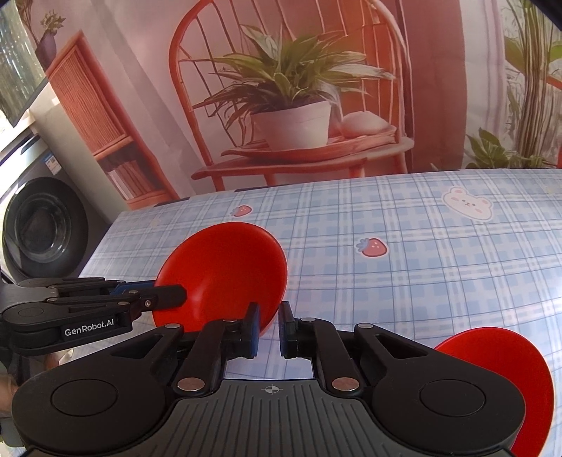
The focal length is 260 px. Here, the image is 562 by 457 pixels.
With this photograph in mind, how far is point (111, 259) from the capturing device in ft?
1.286

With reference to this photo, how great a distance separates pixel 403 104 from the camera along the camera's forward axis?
0.369 meters

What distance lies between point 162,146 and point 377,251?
49.3cm

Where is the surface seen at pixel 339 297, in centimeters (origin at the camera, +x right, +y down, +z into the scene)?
(6.2, 4.7, 22.7)

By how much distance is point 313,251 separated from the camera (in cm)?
27.2

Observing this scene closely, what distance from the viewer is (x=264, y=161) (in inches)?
20.33

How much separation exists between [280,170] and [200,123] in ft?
0.625

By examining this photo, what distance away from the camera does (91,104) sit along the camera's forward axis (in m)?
0.434

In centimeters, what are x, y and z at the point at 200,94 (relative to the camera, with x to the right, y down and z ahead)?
(-12.7, -27.8, 41.7)

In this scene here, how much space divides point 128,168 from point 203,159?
0.211m

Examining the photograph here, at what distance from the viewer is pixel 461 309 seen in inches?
6.88

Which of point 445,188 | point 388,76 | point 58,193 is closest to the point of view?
point 445,188

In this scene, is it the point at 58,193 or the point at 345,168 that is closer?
the point at 345,168

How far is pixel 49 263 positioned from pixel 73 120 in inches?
31.40

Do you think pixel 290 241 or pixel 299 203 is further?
pixel 299 203

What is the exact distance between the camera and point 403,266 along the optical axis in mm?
224

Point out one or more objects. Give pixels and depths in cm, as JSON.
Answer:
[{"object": "washing machine", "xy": [45, 224], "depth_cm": 97.0}]

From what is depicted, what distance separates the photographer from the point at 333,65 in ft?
1.116
